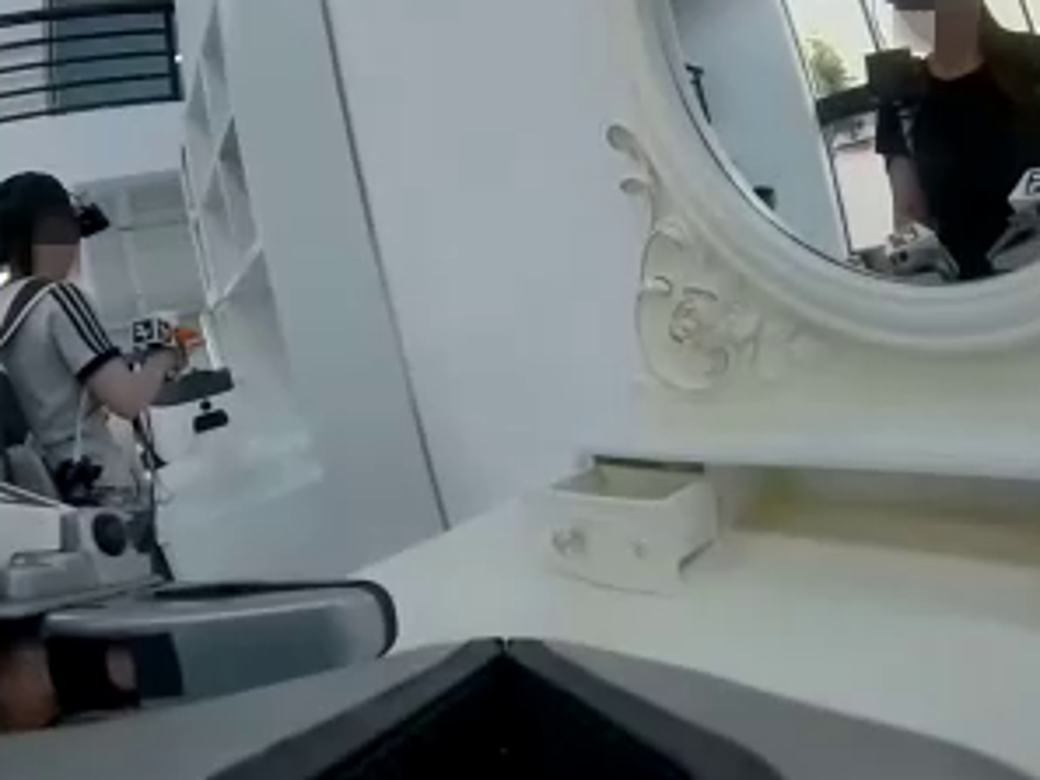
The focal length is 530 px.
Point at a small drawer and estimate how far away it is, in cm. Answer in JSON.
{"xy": [628, 526], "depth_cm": 41.2}
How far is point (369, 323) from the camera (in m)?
1.029
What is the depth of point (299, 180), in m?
0.938
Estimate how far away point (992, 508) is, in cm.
33.2
